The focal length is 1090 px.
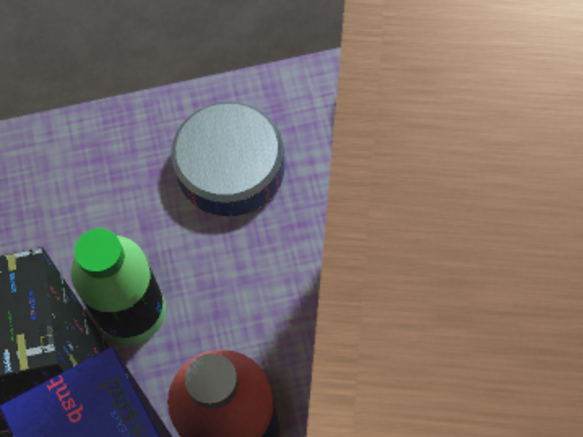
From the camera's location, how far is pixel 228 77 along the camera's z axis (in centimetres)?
89.7

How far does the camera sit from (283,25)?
4.221 ft

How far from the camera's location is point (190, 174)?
823 millimetres

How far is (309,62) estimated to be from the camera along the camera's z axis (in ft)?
2.952

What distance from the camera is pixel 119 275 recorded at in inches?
28.39

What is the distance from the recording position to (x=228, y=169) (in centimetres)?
82.3

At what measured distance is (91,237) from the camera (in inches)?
28.09

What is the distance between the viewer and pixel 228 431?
0.653 m
